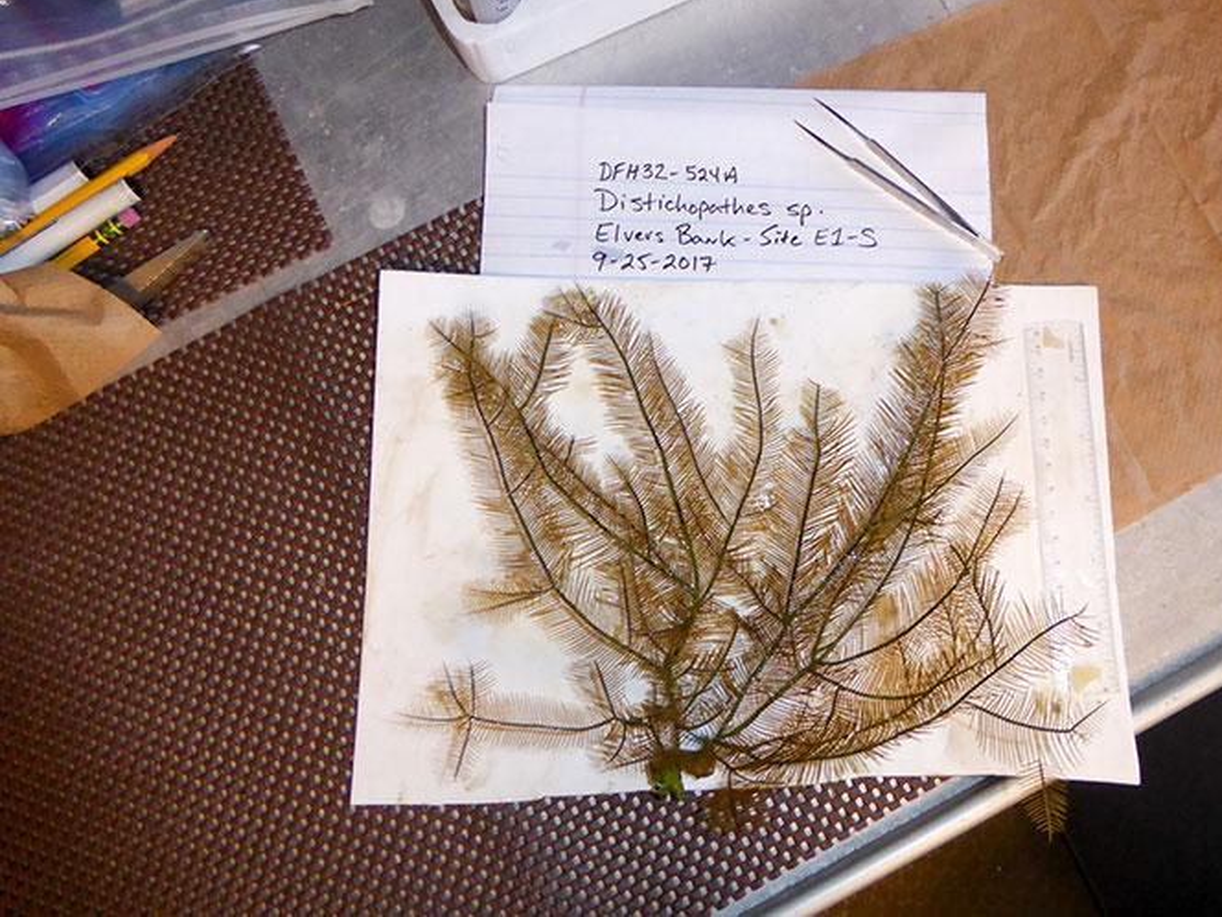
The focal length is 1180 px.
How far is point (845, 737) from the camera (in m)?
0.46
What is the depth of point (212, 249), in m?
0.50
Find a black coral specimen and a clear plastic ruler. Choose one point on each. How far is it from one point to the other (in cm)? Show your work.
Black coral specimen: at (748, 553), depth ~ 47.2 cm
Clear plastic ruler: at (1072, 501), depth ~ 49.7 cm
Difference across the image ~ 13.8 cm
Depth difference = 49.7 - 47.2 = 2.5 cm
Distance = sqrt(difference across the image**2 + depth difference**2) = sqrt(13.8**2 + 2.5**2) = 14.0 cm
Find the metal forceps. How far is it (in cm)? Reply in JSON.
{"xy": [904, 194], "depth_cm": 50.6}
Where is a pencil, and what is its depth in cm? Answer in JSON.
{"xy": [96, 240], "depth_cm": 49.0}
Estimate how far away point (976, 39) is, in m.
0.52
